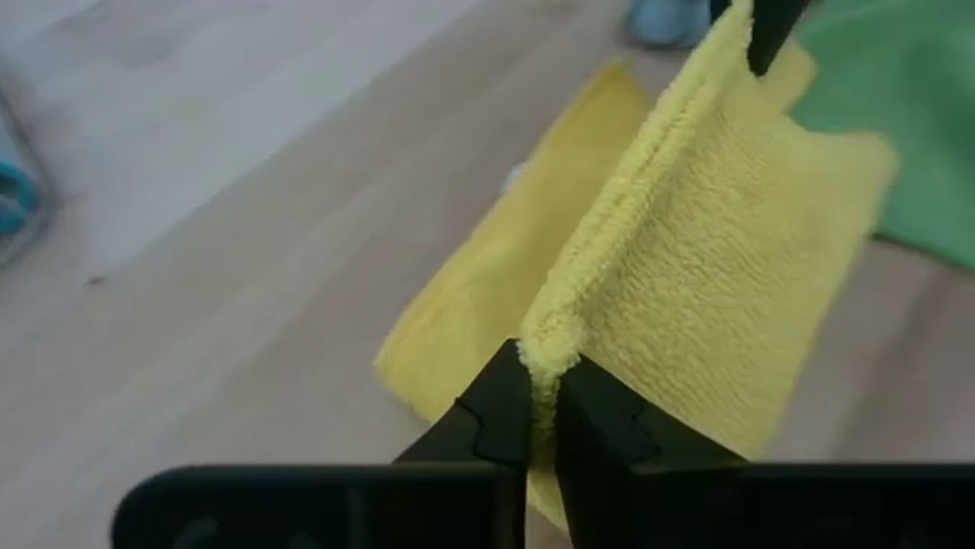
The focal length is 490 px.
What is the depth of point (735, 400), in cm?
11.8
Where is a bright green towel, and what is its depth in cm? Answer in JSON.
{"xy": [891, 46], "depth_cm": 18.0}
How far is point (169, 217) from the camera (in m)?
0.201
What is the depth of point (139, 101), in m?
0.235
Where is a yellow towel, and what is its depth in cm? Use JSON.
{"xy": [655, 258], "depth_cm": 11.3}
